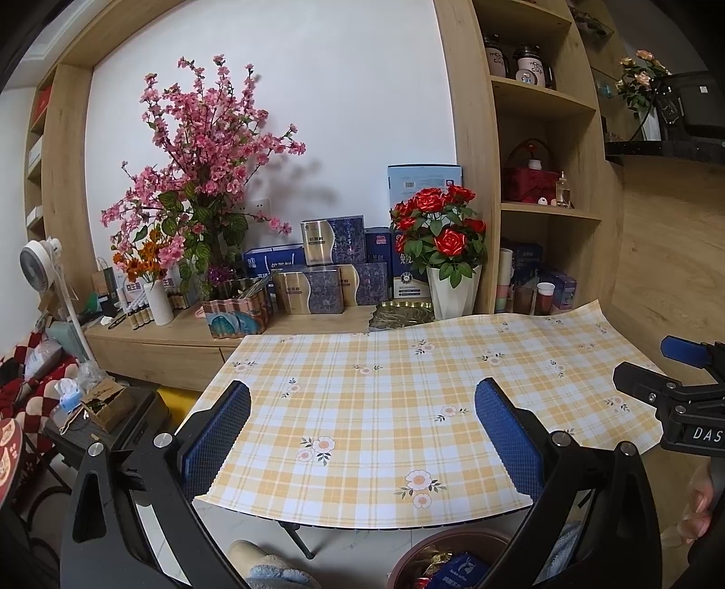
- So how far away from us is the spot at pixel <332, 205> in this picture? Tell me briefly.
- Its depth is about 41.5 inches.
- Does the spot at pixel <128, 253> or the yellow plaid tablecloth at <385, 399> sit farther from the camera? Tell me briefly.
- the spot at pixel <128, 253>
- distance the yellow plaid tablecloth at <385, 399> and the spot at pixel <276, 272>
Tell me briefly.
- They're about 25.4 inches apart.
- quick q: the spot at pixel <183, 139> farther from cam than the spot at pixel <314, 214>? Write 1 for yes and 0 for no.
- 0
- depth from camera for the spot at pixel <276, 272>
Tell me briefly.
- About 38.6 inches from the camera.
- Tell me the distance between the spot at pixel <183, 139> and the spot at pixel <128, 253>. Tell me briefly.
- approx 21.8 inches
